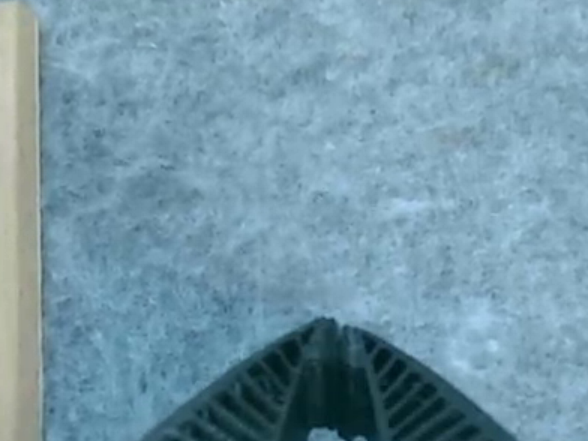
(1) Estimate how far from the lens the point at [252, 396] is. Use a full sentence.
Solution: The distance between the lens and the point at [252, 396] is 11.0 centimetres.
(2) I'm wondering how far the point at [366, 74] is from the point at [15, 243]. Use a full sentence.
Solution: distance from the point at [15, 243] to the point at [366, 74] is roughly 9.4 centimetres
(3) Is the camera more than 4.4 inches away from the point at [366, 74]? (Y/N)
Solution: Y.
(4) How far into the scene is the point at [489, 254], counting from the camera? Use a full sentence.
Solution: The point at [489, 254] sits 14.5 centimetres from the camera.
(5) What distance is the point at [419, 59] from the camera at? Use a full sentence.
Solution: The camera sees the point at [419, 59] at a depth of 16.2 centimetres.
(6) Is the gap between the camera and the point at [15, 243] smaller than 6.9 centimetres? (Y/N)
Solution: N.
